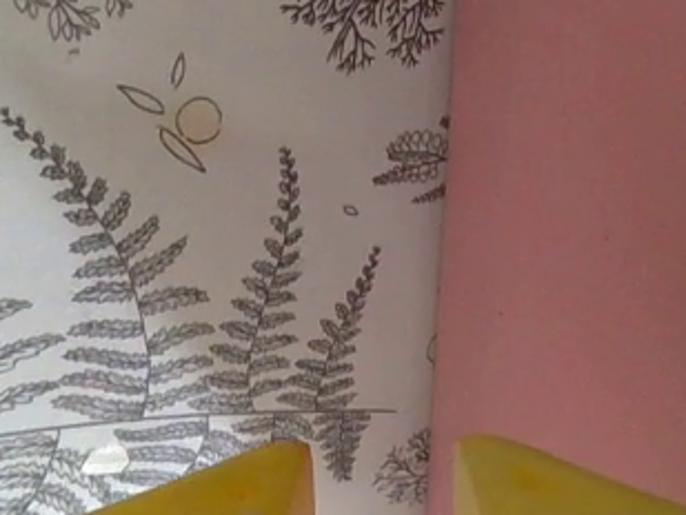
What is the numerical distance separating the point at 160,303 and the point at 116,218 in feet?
0.055

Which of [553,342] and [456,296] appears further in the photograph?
[456,296]

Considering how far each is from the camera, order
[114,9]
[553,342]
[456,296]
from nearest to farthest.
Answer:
[114,9]
[553,342]
[456,296]

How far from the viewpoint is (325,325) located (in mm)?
158

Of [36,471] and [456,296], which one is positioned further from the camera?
[456,296]

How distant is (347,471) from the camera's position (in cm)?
17.6

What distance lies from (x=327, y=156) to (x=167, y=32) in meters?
0.035

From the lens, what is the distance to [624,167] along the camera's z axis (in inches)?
4.64

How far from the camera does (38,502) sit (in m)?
0.143

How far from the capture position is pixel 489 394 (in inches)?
6.22

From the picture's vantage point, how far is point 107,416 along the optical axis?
14.3 cm

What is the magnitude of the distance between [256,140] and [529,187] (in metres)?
0.045

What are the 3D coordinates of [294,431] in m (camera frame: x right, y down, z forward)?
(-0.009, 0.032, 0.164)

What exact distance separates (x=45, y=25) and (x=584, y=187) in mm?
79

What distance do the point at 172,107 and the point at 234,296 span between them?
3.5 centimetres

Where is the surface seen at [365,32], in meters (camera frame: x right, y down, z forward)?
(0.004, -0.037, 0.139)

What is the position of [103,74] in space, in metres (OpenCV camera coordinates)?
(-0.034, -0.026, 0.120)

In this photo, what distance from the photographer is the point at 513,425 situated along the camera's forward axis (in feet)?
0.497

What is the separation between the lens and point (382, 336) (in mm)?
167

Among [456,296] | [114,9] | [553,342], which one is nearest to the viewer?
[114,9]

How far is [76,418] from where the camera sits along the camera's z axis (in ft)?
0.459
